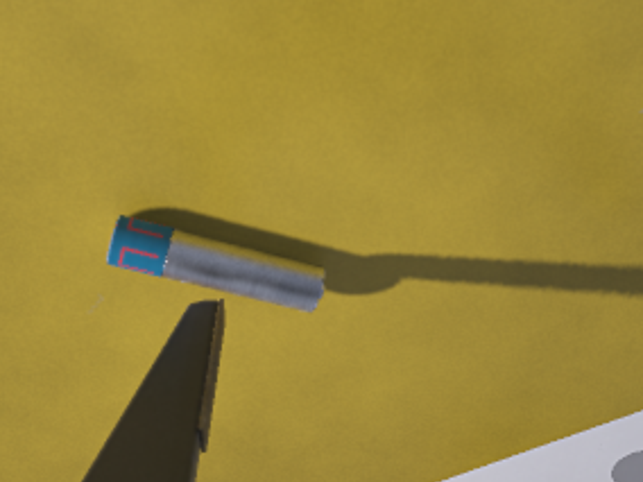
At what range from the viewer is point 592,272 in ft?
0.529

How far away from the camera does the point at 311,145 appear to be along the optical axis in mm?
141

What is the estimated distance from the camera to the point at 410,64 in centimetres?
13.3

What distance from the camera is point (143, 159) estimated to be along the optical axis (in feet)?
0.464

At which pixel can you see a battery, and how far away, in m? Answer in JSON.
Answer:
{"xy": [216, 263], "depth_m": 0.144}
